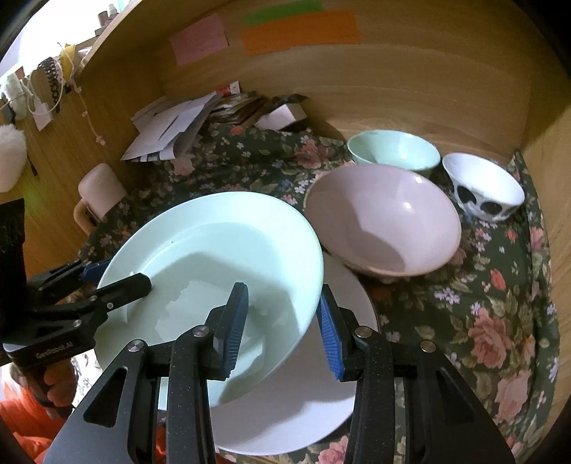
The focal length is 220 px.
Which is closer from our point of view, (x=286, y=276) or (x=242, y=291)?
(x=242, y=291)

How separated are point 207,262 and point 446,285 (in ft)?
0.742

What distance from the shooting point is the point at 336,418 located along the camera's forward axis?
0.109 metres

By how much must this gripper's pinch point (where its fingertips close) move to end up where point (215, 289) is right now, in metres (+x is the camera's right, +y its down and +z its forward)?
(-0.045, 0.000, 0.016)

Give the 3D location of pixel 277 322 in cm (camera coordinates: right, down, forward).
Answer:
(-0.1, 4.9, 11.9)

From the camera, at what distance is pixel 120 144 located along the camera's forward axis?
1.175ft

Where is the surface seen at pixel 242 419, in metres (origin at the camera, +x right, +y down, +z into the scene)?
(-0.028, 0.143, 0.126)

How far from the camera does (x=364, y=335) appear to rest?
0.245ft

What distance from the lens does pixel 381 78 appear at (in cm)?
25.8

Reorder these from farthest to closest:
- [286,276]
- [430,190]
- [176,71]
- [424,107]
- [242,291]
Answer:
[176,71] > [424,107] > [430,190] > [286,276] > [242,291]

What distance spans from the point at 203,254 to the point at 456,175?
365 mm

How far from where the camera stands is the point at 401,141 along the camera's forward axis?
311mm

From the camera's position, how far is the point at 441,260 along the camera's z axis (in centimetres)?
14.0

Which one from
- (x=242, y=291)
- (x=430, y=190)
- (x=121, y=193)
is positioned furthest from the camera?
(x=121, y=193)

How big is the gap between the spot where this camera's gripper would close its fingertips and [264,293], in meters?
0.012

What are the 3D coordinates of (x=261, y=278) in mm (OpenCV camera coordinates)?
(-12, 28, 143)

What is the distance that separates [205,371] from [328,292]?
7.0 cm

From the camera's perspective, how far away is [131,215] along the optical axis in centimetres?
36.2

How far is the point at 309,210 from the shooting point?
207mm

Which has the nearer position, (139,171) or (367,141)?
(367,141)

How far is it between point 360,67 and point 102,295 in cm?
42.8

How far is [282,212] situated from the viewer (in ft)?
0.537

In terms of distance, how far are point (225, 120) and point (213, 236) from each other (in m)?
0.235

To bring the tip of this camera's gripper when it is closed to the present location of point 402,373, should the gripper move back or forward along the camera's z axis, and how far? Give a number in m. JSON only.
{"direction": "back", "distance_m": 0.068}

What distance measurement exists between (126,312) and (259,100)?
0.398 meters

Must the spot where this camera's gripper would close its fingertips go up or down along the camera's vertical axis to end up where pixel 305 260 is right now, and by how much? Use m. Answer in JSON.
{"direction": "up", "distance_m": 0.022}

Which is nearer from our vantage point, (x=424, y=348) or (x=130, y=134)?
(x=424, y=348)
